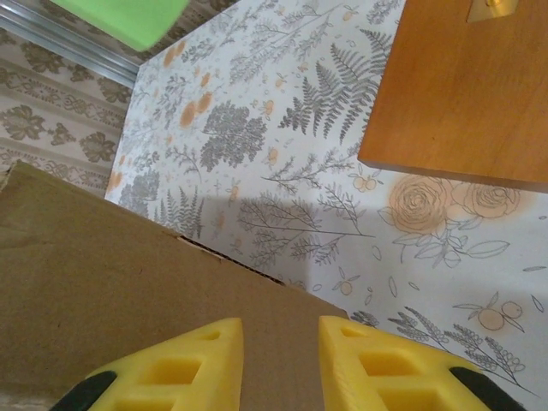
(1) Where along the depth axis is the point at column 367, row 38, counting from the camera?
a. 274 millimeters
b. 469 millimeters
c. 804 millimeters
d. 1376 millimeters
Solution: a
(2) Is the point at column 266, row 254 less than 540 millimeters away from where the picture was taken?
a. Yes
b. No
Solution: a
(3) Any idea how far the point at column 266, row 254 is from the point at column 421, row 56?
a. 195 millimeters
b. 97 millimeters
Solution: a
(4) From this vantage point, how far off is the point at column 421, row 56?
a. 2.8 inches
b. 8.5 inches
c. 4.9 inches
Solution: b
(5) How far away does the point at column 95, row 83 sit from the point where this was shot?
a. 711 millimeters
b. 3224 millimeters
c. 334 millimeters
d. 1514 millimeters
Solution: a
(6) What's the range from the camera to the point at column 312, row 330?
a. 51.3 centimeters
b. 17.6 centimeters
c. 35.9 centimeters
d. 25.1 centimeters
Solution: b
